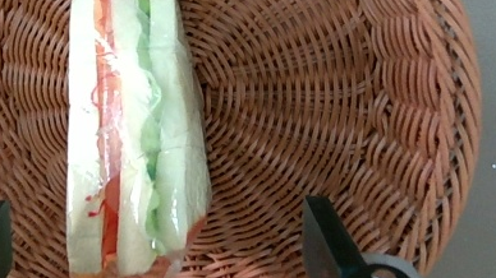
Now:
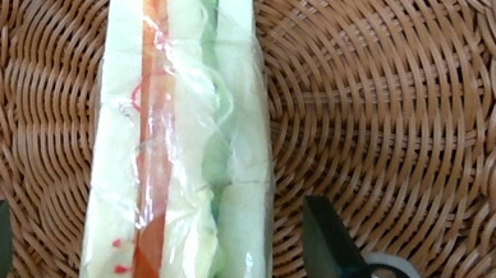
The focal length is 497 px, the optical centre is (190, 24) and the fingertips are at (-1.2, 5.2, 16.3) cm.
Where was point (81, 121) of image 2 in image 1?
[67, 106]
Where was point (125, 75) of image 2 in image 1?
[85, 80]
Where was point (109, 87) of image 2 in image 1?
[73, 90]
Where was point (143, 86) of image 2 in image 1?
[99, 87]
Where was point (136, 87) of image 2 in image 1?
[93, 89]
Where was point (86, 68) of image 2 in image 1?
[64, 65]
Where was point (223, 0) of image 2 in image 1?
[153, 13]
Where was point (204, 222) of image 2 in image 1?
[143, 178]
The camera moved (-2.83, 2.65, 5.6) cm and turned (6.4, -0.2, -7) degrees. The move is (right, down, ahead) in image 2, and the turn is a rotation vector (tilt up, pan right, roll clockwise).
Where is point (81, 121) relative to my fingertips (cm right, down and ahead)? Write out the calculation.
Same point in image 1: (67, 106)
Lens distortion: small
Without the rotation = (67, 106) rotated by (-6.4, 0.2, 7) degrees = (53, 148)
Parallax in x = 53 - 81 = -28 px
Pixels from centre = 53 - 190 = -137 px
Depth = (focal length * move right - pixels from centre * move ahead) / parallax = (497 * (-2.83) - (-137) * 5.6) / (-28) = (-1406.51 - (-767.2)) / (-28) = -639.31 / (-28) = 22.8 cm
Right of the camera = (x - centre x) * depth / focal length = (81 - 190) * 22.8 / 497 = -5.0 cm
Down from the camera = (y - centre y) * depth / focal length = (121 - 24) * 22.8 / 497 = 4.4 cm
Offset = (right, down, depth) - fingertips = (-5.0, 4.4, 22.8) - (-1.2, 5.2, 16.3) = (-3.8, -0.8, 6.5) cm
Between the fingers? no
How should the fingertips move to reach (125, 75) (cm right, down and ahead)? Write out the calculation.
Same point in image 1: (85, 80)
Lens distortion: small
Without the rotation = (85, 80) rotated by (-6.4, 0.2, 7) degrees = (75, 124)
Parallax in x = 75 - 125 = -50 px
Pixels from centre = 75 - 190 = -115 px
Depth = (focal length * move right - pixels from centre * move ahead) / parallax = (497 * (-2.83) - (-115) * 5.6) / (-50) = (-1406.51 - (-644)) / (-50) = -762.51 / (-50) = 15.3 cm
Right of the camera = (x - centre x) * depth / focal length = (125 - 190) * 15.3 / 497 = -2.0 cm
Down from the camera = (y - centre y) * depth / focal length = (75 - 24) * 15.3 / 497 = 1.6 cm
Offset = (right, down, depth) - fingertips = (-2.0, 1.6, 15.3) - (-1.2, 5.2, 16.3) = (-0.8, -3.6, -1.0) cm
Between the fingers? no
